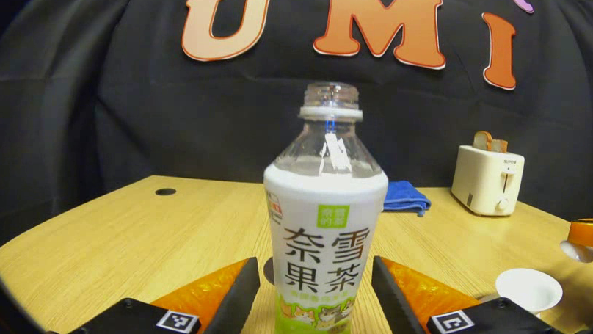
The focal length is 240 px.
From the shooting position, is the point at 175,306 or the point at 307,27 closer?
the point at 175,306

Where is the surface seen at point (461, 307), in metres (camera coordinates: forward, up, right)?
(0.067, -0.073, 0.072)

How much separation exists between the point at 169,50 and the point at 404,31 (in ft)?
1.63

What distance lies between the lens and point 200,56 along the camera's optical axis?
0.40 metres

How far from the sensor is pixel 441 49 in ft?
1.19

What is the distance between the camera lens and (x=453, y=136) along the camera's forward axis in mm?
422

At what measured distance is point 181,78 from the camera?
1.372 ft

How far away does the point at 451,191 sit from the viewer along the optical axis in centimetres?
41.9

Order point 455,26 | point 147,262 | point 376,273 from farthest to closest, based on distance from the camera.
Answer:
point 455,26, point 147,262, point 376,273

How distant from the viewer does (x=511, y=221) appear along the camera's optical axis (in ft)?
0.88

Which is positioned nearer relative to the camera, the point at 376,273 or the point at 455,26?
the point at 376,273

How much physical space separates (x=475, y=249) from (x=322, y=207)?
26.8 centimetres

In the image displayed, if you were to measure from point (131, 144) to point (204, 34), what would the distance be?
13.29 inches

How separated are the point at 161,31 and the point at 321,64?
403mm

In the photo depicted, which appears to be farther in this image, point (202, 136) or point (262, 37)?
point (202, 136)

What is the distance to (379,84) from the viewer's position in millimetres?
389

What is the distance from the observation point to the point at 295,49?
0.38 metres

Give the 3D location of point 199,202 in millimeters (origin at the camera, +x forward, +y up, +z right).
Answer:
(369, -67, -164)

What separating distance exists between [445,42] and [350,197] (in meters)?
0.51

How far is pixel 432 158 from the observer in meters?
0.44

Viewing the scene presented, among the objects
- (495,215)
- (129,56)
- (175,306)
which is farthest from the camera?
(129,56)

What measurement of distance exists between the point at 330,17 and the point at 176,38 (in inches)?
13.20

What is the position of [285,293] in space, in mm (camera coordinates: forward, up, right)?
(100, -71, -7)
